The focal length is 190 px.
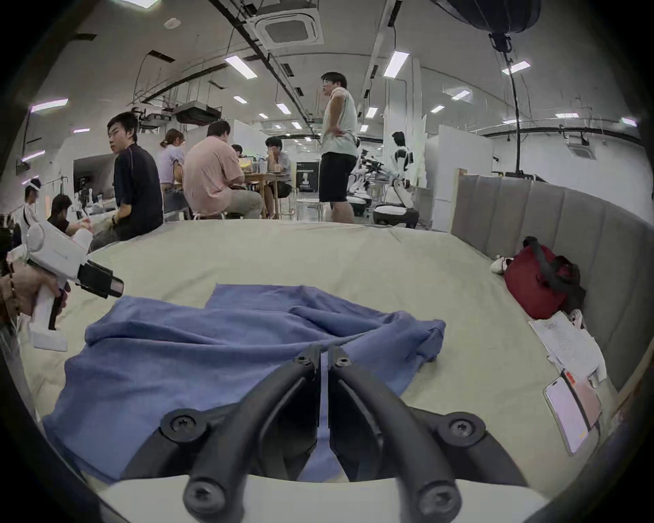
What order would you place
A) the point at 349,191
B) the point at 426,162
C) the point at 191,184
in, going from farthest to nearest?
1. the point at 349,191
2. the point at 426,162
3. the point at 191,184

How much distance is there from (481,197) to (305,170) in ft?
24.431

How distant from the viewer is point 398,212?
267.5 centimetres

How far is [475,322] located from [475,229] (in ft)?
2.073

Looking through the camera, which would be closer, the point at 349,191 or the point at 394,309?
the point at 394,309

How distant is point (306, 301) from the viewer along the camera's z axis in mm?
347

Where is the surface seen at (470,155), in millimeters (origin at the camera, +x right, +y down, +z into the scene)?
(2193, -1629, 2141)

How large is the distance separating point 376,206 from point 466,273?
2.612 metres

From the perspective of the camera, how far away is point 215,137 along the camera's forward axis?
1.207 meters

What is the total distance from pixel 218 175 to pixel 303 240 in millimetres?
1112

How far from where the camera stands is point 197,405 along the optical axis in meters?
0.139

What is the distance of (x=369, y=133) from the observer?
6.125m

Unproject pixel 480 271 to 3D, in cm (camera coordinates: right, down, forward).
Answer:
(50.7, 3.2, 51.3)

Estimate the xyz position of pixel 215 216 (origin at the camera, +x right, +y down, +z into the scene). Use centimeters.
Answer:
(-92.4, -37.5, 140.4)

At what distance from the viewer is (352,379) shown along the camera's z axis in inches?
2.80

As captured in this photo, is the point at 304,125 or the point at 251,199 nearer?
the point at 251,199

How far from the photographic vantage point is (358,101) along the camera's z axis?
17.950 feet

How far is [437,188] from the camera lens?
251.2 centimetres

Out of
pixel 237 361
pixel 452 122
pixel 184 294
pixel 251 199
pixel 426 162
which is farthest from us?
pixel 452 122

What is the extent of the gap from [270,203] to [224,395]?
2.516 m

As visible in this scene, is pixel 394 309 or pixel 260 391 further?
pixel 394 309

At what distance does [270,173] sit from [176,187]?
956 mm

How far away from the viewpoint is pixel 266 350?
20.7cm
